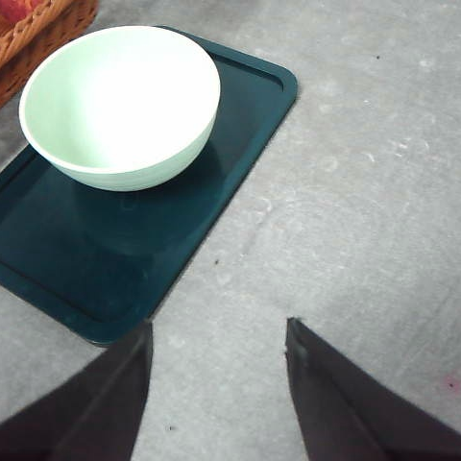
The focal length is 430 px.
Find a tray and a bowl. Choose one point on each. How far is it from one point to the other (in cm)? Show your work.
Tray: pixel (95, 256), depth: about 30.1 cm
Bowl: pixel (118, 108), depth: about 34.1 cm
Offset in the image plane: about 11.4 cm
Depth offset = 34.1 - 30.1 = 4.0 cm
Distance = sqrt(offset in the image plane^2 + depth offset^2) = sqrt(11.4^2 + 4.0^2) = 12.1 cm
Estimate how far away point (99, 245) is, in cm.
30.5
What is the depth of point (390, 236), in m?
0.301
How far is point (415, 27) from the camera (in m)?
0.401
